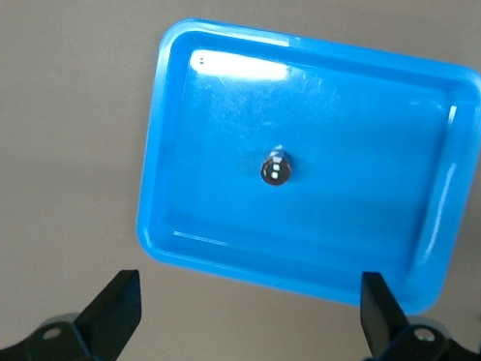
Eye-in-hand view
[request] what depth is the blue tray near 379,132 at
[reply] Approximately 40.1 centimeters.
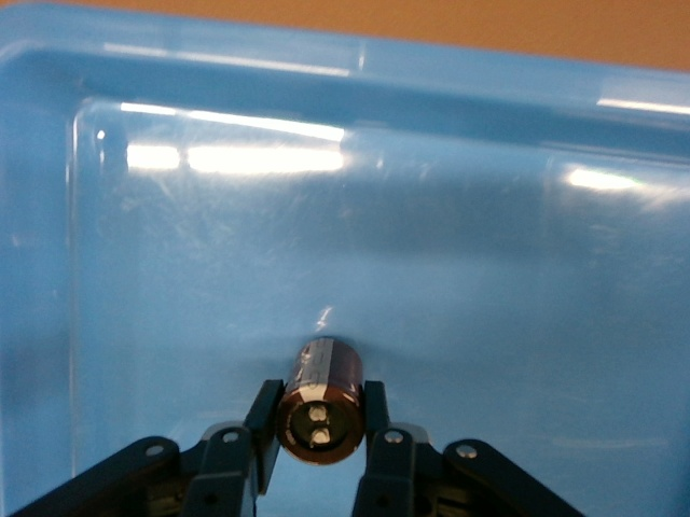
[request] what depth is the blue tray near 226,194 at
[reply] Approximately 17.2 centimeters.
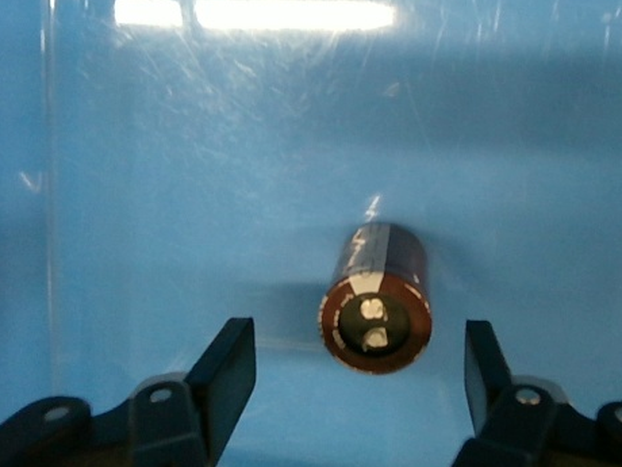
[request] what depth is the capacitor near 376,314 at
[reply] Approximately 14.0 centimeters.
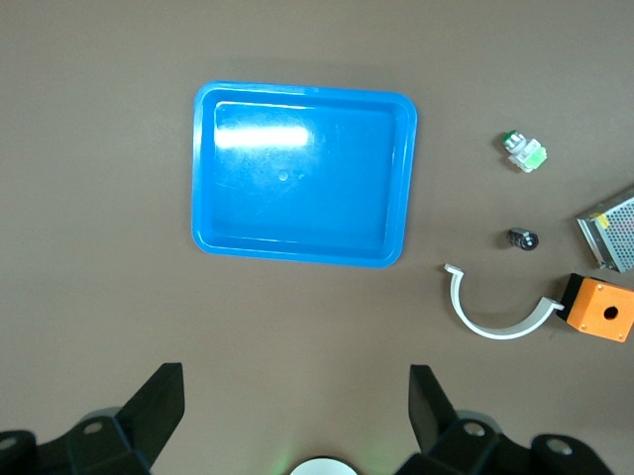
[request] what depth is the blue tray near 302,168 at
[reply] Approximately 61.0 centimeters.
